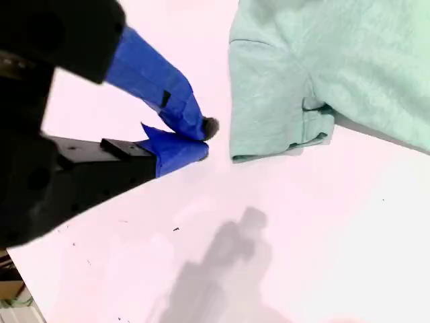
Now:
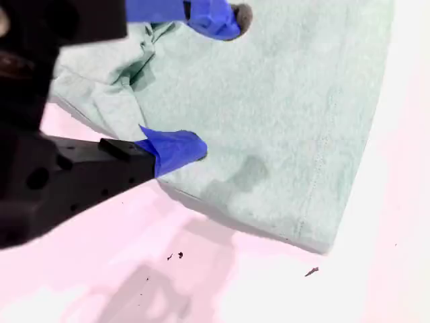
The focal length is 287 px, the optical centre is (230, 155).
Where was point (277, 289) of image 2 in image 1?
out of view
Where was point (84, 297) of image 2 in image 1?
out of view
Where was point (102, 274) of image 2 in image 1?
[366, 309]
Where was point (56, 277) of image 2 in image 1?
[293, 289]
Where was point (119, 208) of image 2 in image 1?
[385, 226]
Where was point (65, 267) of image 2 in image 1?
[305, 280]
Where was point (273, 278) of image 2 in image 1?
out of view
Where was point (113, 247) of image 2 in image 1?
[380, 277]
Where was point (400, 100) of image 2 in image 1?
out of view
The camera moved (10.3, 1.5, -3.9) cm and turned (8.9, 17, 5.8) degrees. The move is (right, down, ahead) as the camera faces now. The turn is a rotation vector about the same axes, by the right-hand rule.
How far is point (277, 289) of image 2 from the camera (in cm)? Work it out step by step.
Same point in image 1: out of view, so can't triangulate
Depth by eye ~ 13.9 cm
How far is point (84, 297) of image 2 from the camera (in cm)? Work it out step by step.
Same point in image 1: out of view, so can't triangulate
Depth by eye ~ 16.9 cm
